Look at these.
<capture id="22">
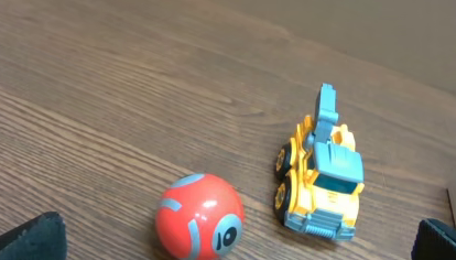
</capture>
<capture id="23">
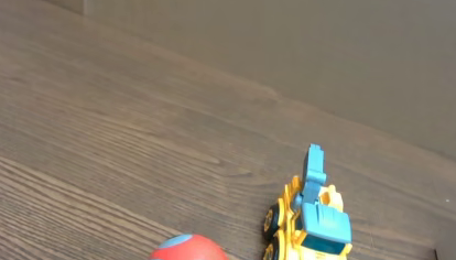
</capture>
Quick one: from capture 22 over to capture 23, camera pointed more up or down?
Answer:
Up.
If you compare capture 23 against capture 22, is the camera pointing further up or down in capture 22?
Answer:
Down.
